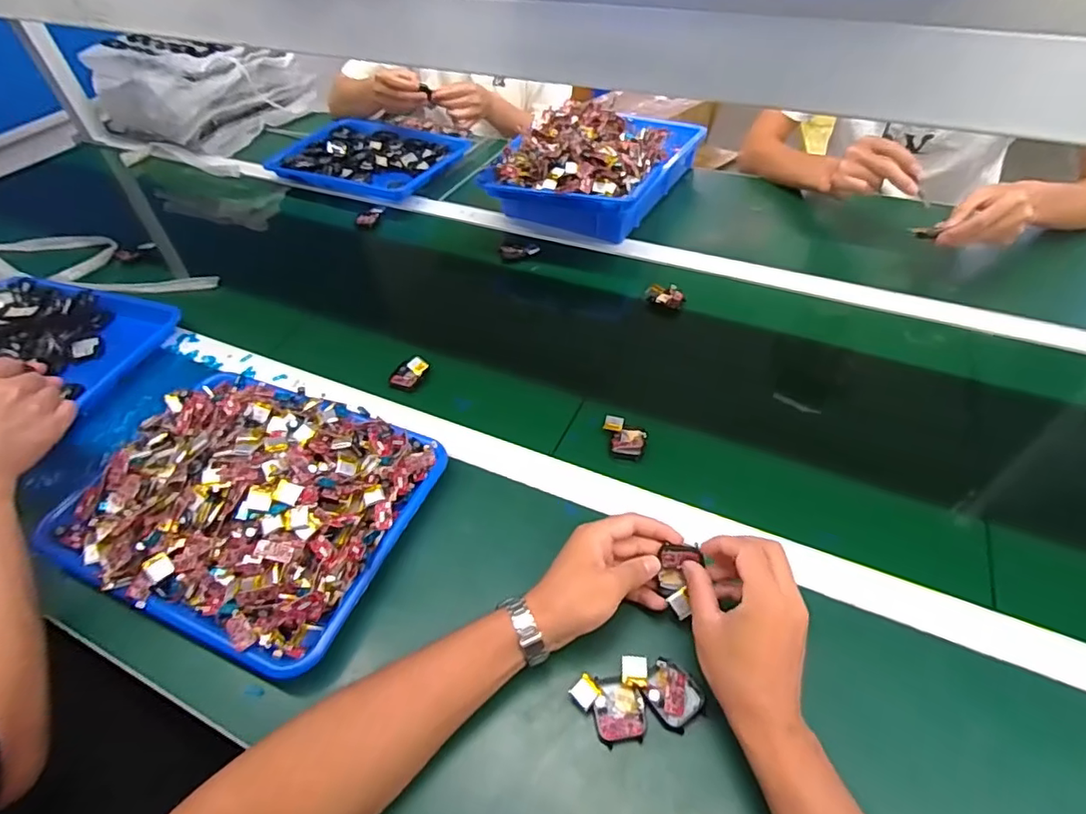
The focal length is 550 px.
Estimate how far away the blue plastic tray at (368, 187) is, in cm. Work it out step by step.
Endpoints: (264, 166), (472, 142)
Real size: about 41.1 cm
Apparent size = sqrt((472 - 264)^2 + (166 - 142)^2) = 209 px
Depth = focal length * real size / apparent size = 550 * 41.1 / 209 = 108.2 cm
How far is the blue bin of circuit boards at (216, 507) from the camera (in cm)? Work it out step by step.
Endpoints: (114, 450), (369, 587)
Real size: about 27.9 cm
Apparent size = sqrt((369 - 114)^2 + (587 - 450)^2) = 289 px
Depth = focal length * real size / apparent size = 550 * 27.9 / 289 = 53.1 cm
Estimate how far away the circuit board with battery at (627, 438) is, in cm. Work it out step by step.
Endpoints: (623, 418), (624, 459)
Real size: about 4.5 cm
Apparent size = sqrt((624 - 623)^2 + (459 - 418)^2) = 41 px
Depth = focal length * real size / apparent size = 550 * 4.5 / 41 = 60.4 cm
